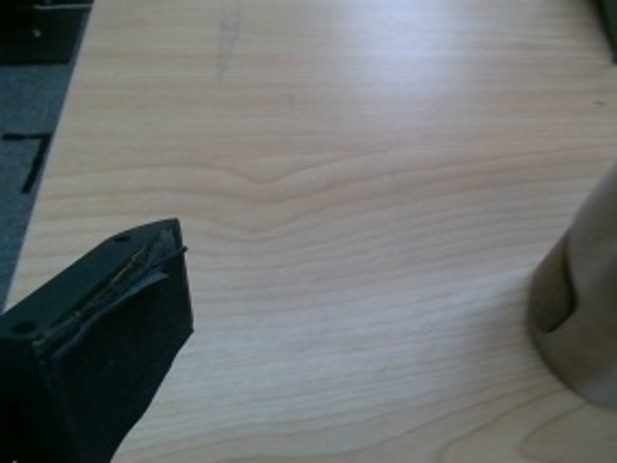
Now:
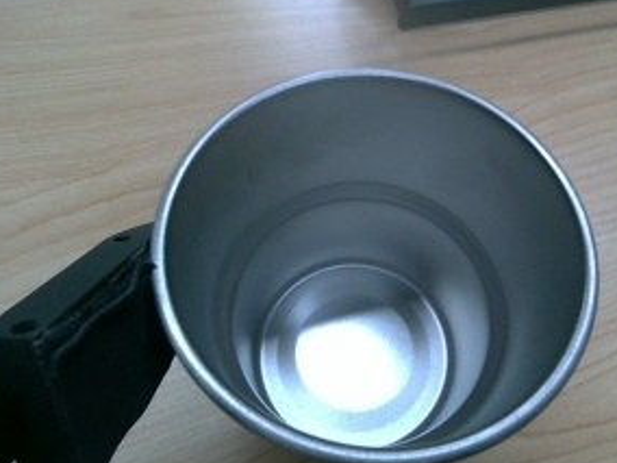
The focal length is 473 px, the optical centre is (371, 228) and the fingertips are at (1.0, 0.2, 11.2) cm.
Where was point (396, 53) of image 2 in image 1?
[612, 84]
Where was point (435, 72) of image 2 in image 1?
out of view
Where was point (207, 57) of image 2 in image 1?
[455, 68]
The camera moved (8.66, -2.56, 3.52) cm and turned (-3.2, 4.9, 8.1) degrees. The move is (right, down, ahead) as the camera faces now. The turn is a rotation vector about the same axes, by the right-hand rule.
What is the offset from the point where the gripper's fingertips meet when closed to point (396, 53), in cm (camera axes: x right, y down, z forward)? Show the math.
Match in image 1: (612, 84)
Lens distortion: small
Corrected for the turn = (612, 84) rotated by (3.2, -4.9, -8.1) degrees = (544, 31)
Shift in x = 544 - 396 = 148 px
Pixels from centre = 544 - 371 = 173 px
Depth = (focal length × move right - pixels from centre × move ahead) / shift = (473 × 8.66 - 173 × 3.52) / 148 = (4096.18 - 608.96) / 148 = 3487.22 / 148 = 23.6 cm
Right of the camera = (x - centre x) × depth / focal length = (396 - 371) × 23.6 / 473 = 1.2 cm
Down from the camera = (y - centre y) × depth / focal length = (53 - 228) × 23.6 / 473 = -8.7 cm
Offset = (right, down, depth) - fingertips = (1.2, -8.7, 23.6) - (1.0, 0.2, 11.2) = (0.2, -8.9, 12.4) cm
Is that point where the fingertips would close? no
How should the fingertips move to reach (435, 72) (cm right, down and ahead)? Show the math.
Match in image 1: out of view, so can't triangulate
Depth by eye ≈ 22.6 cm
Right of the camera = (x - centre x) × depth / focal length = (435 - 371) × 22.6 / 473 = 3.1 cm
Down from the camera = (y - centre y) × depth / focal length = (72 - 228) × 22.6 / 473 = -7.5 cm
Offset = (right, down, depth) - fingertips = (3.1, -7.5, 22.6) - (1.0, 0.2, 11.2) = (2.1, -7.7, 11.4) cm
Is that point where the fingertips would close? no
